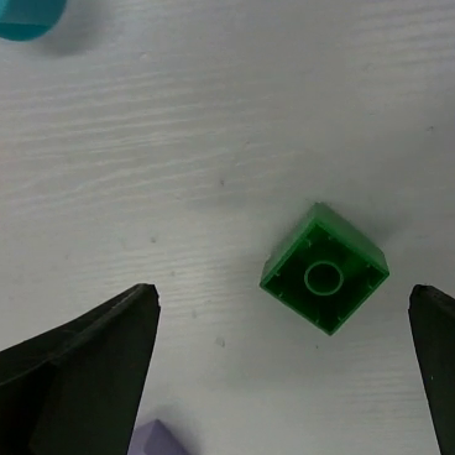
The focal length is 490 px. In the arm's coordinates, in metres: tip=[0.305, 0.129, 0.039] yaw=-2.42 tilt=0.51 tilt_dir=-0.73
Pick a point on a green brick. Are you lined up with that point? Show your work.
Green brick: at (323, 272)
Spot straight below the gripper: (286, 268)
Gap right in the picture ≈ 0.013 m
Gap up in the picture ≈ -0.003 m
Picture right, in the arm's axes = (cos(yaw), sin(yaw)) = (cos(-2.42), sin(-2.42)) = (-0.751, -0.661)
Picture up, in the arm's axes = (-sin(yaw), cos(yaw)) = (0.661, -0.751)
Move = gap right * picture right + gap up * picture up = 0.013 * (-0.751, -0.661) + (-0.003) * (0.661, -0.751) = (-0.012, -0.006) m
Target = tip + move = (0.305, 0.129) + (-0.012, -0.006) = (0.293, 0.123) m
Distance to move = sqrt((-0.012)^2 + (-0.006)^2) = 0.013 m
Lined up (within 0.02 m)? 0.013 < 0.02, so yes
